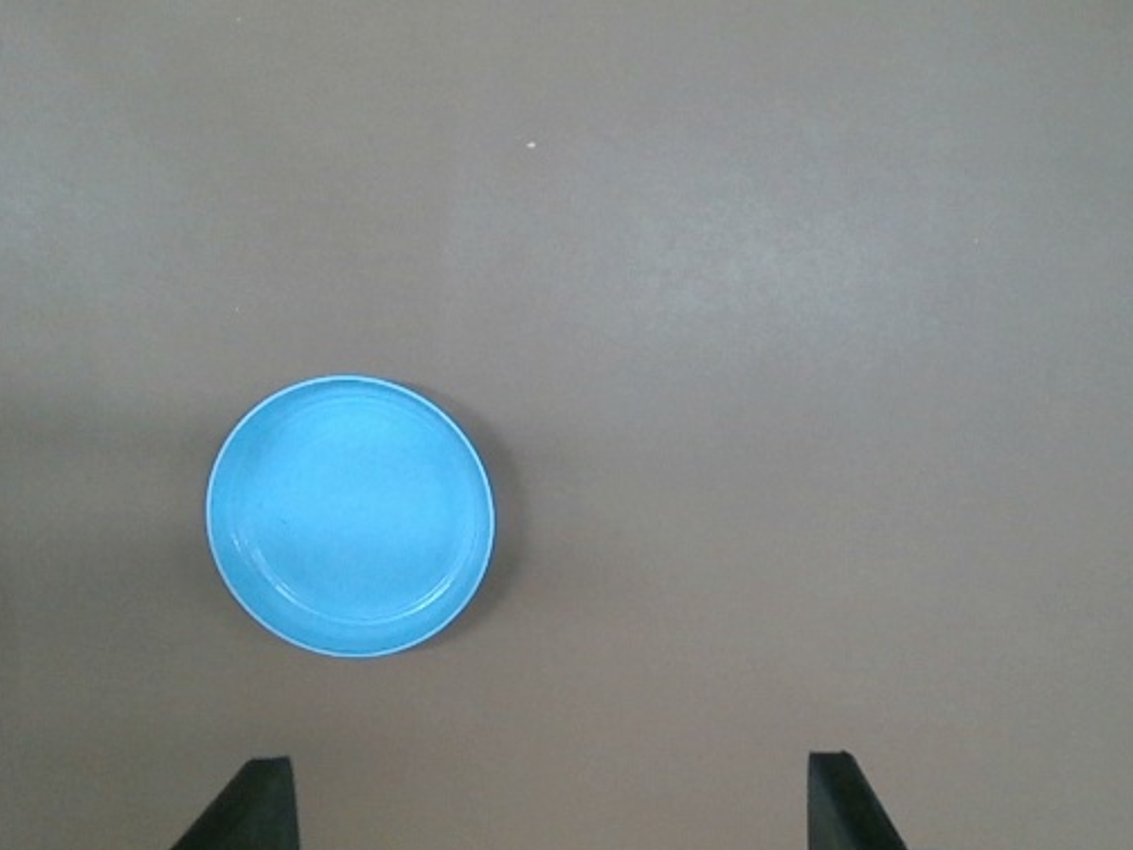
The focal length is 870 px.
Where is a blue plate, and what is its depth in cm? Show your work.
Pixel: (347, 500)
Edges: (207, 516), (493, 516)
Apparent size = 493 − 207 = 286 px
Real size ≈ 19.6 cm
Depth = focal length × real size / apparent size = 870 × 19.6 / 286 = 59.6 cm
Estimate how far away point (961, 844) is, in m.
0.66
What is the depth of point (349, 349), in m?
0.60
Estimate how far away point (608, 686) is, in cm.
64.0
